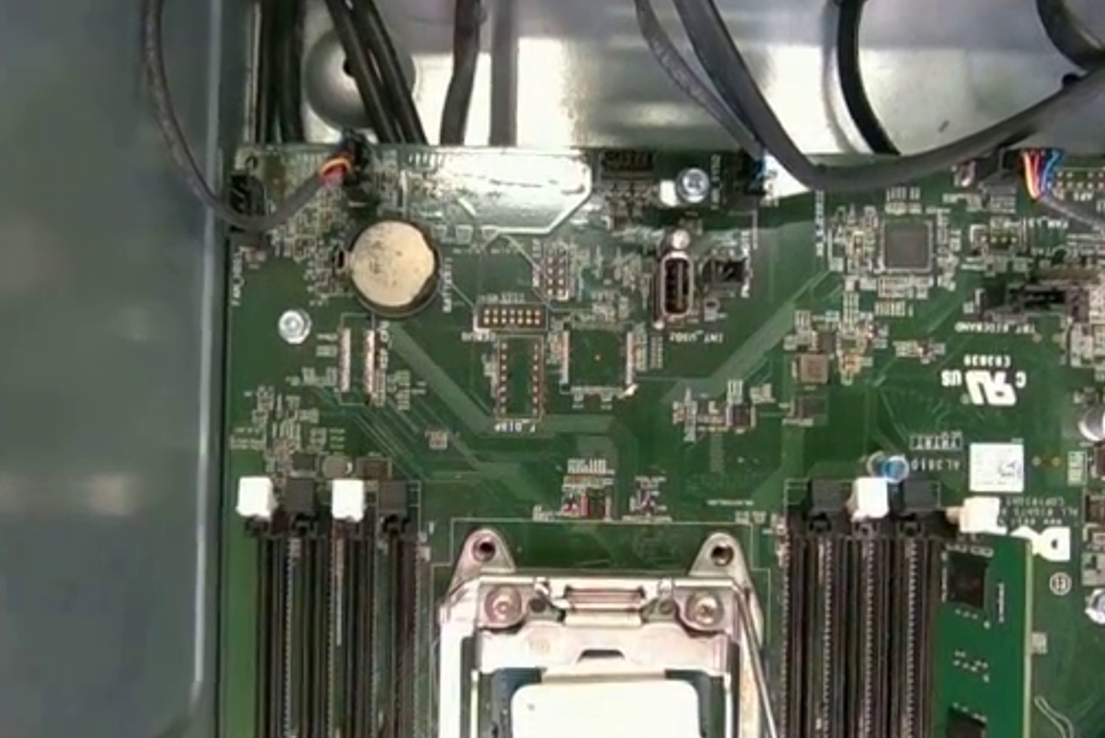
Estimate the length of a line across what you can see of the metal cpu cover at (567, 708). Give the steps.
Physical span ≈ 7.5 cm
Endpoints: (441, 708), (760, 708)
Span in the image = 760 - 441 = 319 px
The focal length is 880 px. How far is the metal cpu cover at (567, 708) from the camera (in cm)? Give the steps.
Distance = focal length * physical span / span in the image = 880 * 7.5 / 319 = 20.7 cm
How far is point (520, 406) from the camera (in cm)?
20.8
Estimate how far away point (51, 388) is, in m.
0.138
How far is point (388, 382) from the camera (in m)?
0.208
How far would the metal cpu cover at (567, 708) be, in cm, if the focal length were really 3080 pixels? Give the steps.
Distance = focal length * physical span / span in the image = 3080 * 7.5 / 319 = 72.4 cm
